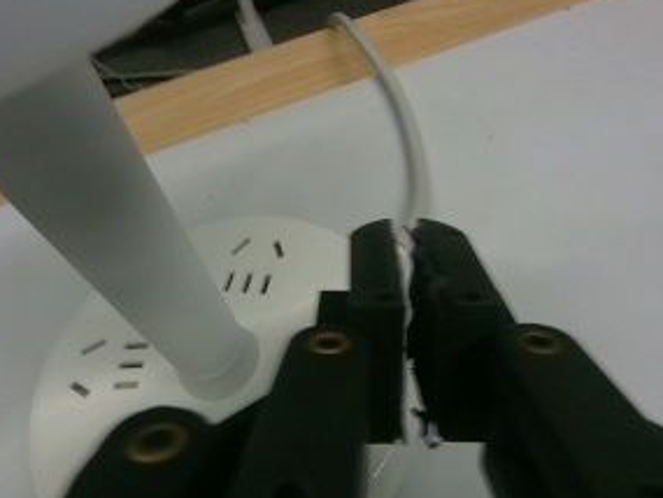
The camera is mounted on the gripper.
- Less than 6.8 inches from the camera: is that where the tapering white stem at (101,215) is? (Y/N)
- Y
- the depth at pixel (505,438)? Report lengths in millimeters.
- It's about 67 millimeters away.
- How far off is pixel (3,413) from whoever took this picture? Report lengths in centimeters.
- Its depth is about 19 centimeters.
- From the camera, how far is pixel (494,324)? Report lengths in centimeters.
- Depth: 8 centimeters.
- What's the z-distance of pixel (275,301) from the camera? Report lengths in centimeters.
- It's 16 centimeters away.
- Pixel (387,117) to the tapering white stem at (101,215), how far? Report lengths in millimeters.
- It's about 184 millimeters.
